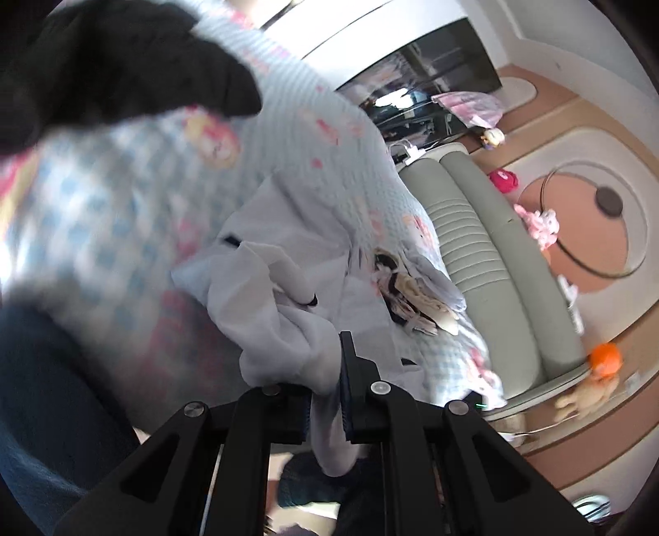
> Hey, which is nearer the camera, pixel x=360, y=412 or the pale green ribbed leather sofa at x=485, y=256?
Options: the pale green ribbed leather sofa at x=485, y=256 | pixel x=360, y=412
pixel x=360, y=412
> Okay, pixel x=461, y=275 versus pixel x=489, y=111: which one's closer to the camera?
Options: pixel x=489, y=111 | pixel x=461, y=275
pixel x=461, y=275
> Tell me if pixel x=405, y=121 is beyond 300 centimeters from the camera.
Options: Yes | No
No
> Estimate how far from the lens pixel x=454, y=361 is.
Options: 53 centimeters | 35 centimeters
53 centimeters
